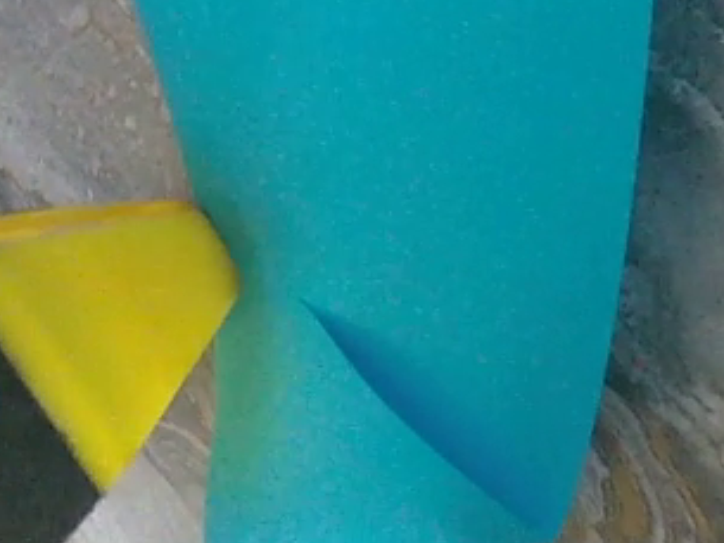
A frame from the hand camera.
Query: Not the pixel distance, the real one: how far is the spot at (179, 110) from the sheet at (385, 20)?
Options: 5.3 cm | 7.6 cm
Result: 5.3 cm
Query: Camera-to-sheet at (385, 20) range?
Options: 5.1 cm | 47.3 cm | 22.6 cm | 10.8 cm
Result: 10.8 cm
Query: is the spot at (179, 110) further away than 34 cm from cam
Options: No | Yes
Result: No
